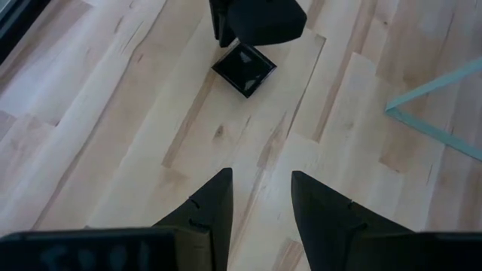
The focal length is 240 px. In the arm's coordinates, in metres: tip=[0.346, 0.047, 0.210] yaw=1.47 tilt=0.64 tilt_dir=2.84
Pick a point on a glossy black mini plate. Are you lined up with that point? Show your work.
Glossy black mini plate: at (243, 67)
Going straight down, the gripper lands at: (228, 198)
Error right in the picture ≈ 0.017 m
Error up in the picture ≈ 0.169 m
Picture right, in the arm's axes = (cos(yaw), sin(yaw)) = (cos(1.47), sin(1.47)) = (0.101, 0.995)
Picture up, in the arm's axes = (-sin(yaw), cos(yaw)) = (-0.995, 0.101)
Move = error right × picture right + error up × picture up = 0.017 × (0.101, 0.995) + 0.169 × (-0.995, 0.101) = (-0.166, 0.034) m
Target = tip + move = (0.346, 0.047) + (-0.166, 0.034) = (0.180, 0.081) m
Length of the move = √((-0.166)² + 0.034²) = 0.169 m
Lined up (within 0.02 m)? 0.169 ≥ 0.02, so no
